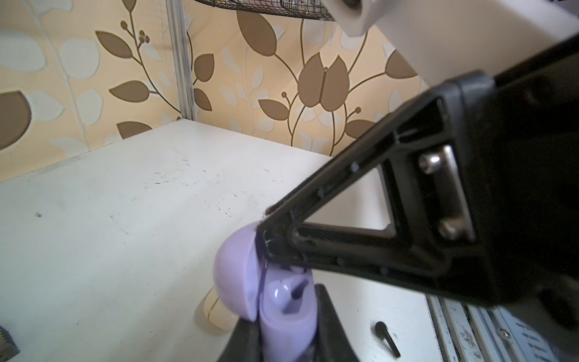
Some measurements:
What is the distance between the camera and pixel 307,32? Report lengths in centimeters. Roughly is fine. 54
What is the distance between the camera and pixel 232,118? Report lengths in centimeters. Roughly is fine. 72
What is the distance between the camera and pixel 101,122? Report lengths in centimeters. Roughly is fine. 49
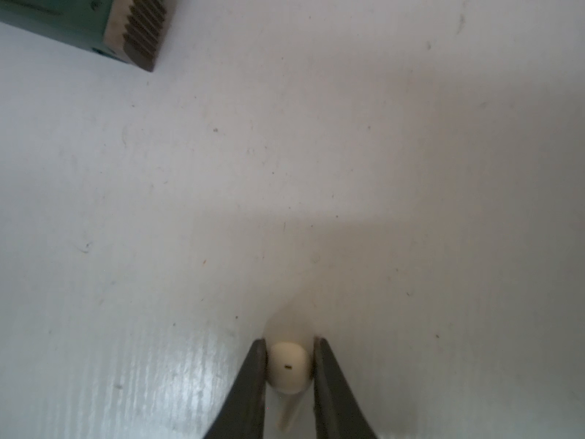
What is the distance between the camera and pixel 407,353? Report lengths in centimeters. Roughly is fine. 10
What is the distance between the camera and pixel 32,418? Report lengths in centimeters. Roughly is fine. 9
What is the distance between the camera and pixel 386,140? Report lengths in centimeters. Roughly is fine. 10
